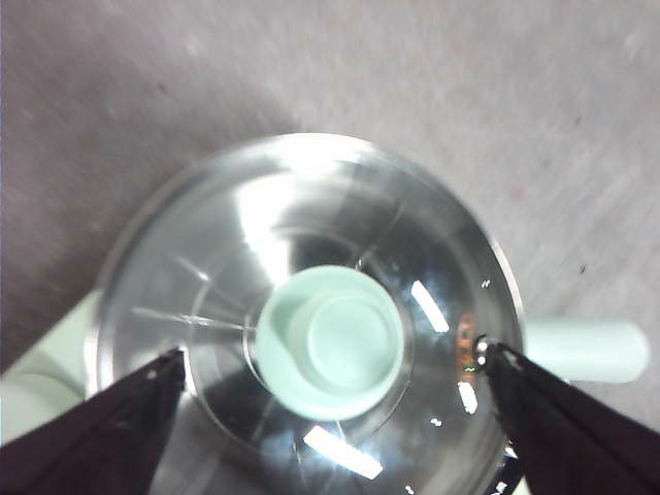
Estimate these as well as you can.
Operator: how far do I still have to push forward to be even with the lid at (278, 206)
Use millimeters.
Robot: ~77 millimeters
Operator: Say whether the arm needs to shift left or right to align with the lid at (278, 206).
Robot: left
